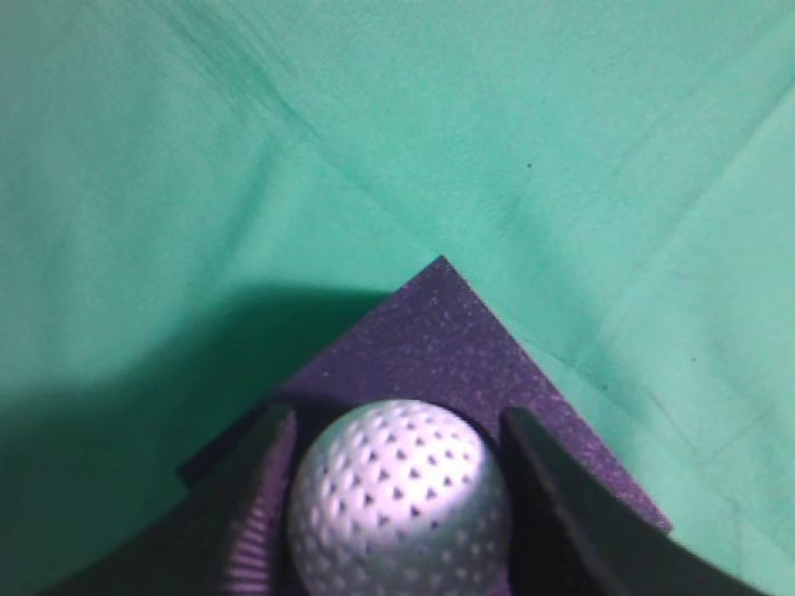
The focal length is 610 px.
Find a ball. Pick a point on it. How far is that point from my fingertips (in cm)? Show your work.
Where the fingertips would meet: at (394, 403), depth ≈ 12.1 cm
Ball: at (400, 497), depth ≈ 9.7 cm
Ahead = object depth − fingertip depth = 9.7 − 12.1 = -2.4 cm
Right of the fingertips ≈ 0.1 cm
Down from the fingertips ≈ 1.0 cm
Total distance = √(ahead² + right² + down²) = √((-2.4)² + 0.1² + 1.0²) = 2.6 cm
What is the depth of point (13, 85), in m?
0.265
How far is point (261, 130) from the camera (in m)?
0.254
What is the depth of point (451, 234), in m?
0.240
